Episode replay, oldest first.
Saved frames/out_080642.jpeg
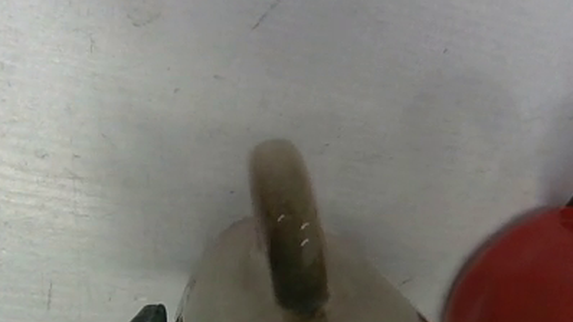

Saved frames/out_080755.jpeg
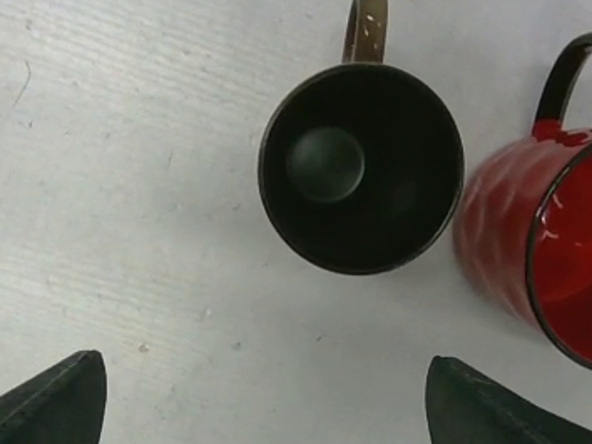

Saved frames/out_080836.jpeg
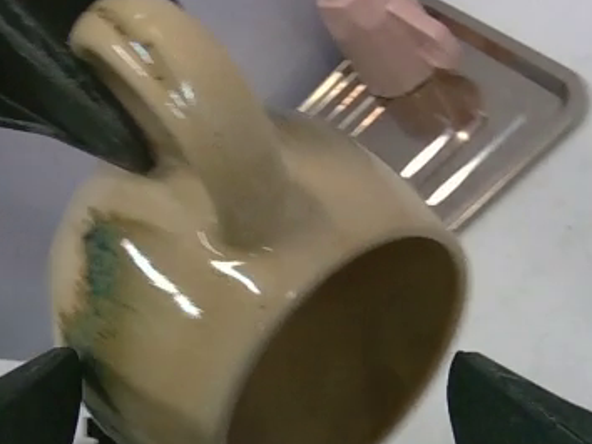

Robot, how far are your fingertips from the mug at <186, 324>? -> 2.4 cm
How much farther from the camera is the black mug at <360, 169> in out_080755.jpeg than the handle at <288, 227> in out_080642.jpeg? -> 19.5 cm
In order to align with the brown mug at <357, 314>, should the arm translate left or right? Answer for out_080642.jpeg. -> right
